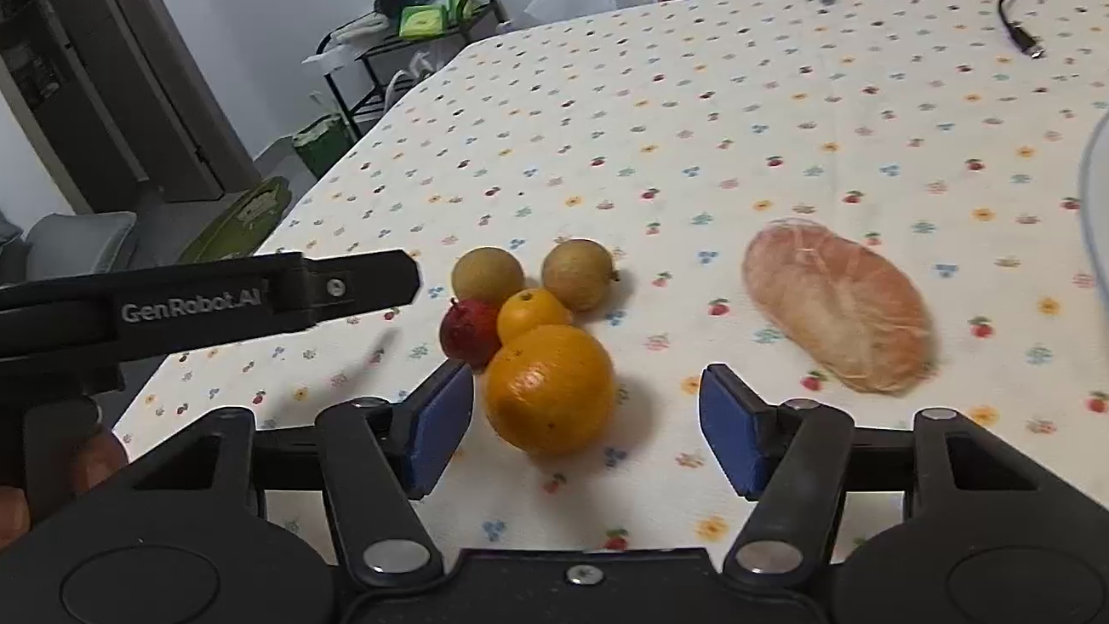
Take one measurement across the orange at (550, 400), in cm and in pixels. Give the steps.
Real span ≈ 3.7 cm
Edges: (550, 324), (550, 454)
Span in the image = 454 - 324 = 130 px
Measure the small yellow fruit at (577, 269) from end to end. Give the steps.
Real span ≈ 2.5 cm
Edges: (553, 249), (606, 294)
Span in the image = sqrt((606 - 553)^2 + (294 - 249)^2) = 70 px
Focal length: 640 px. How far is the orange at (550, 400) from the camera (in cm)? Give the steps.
Depth = focal length * real span / span in the image = 640 * 3.7 / 130 = 18.2 cm
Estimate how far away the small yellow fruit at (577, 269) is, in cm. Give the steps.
Depth = focal length * real span / span in the image = 640 * 2.5 / 70 = 22.9 cm
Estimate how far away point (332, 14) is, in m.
2.076
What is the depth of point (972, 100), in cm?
25.2
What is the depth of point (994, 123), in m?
0.233
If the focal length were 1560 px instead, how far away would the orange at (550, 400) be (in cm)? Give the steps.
Depth = focal length * real span / span in the image = 1560 * 3.7 / 130 = 44.4 cm
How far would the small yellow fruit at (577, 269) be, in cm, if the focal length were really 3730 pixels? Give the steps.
Depth = focal length * real span / span in the image = 3730 * 2.5 / 70 = 133.2 cm
